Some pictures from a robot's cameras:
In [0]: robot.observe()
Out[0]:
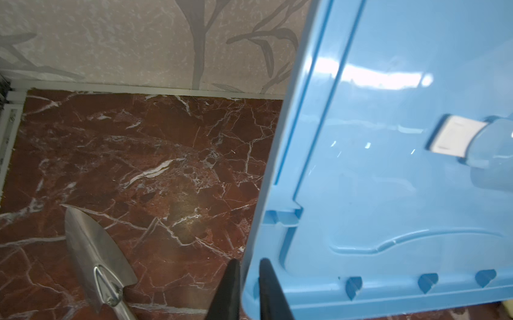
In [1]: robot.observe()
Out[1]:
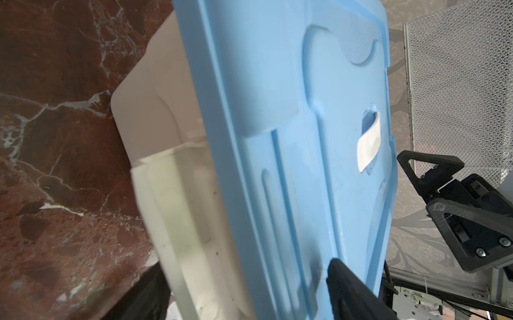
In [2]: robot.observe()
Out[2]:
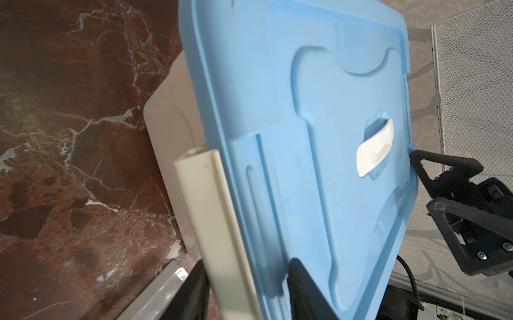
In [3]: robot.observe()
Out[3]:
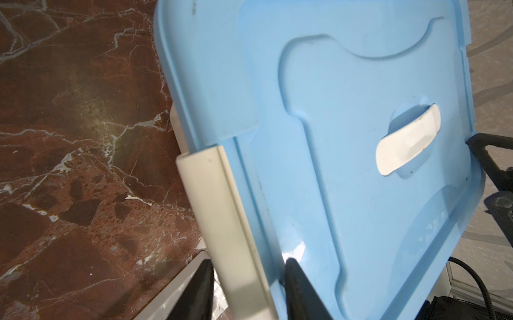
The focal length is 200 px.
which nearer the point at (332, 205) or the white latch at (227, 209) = the white latch at (227, 209)
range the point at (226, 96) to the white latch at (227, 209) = 4.1 centimetres
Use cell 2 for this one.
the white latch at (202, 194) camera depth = 7.9 centimetres
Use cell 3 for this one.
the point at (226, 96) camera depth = 7.9 centimetres
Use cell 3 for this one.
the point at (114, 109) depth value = 20.7 centimetres
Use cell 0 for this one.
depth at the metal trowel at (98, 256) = 30.9 centimetres
